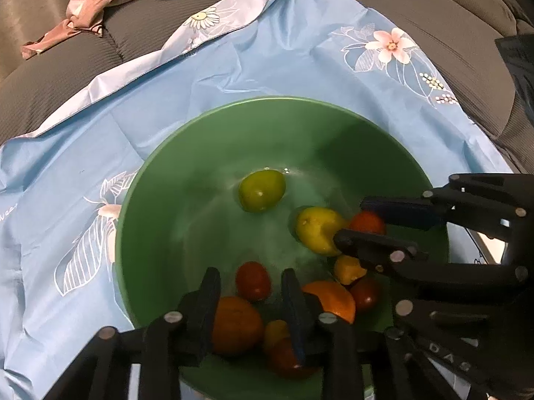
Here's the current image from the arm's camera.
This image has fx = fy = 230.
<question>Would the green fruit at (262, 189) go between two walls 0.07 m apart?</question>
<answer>Yes.</answer>
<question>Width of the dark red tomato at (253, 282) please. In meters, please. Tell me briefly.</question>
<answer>0.026 m, roughly.</answer>
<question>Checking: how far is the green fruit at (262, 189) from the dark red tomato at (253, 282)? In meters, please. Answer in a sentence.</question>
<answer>It's about 0.074 m.</answer>
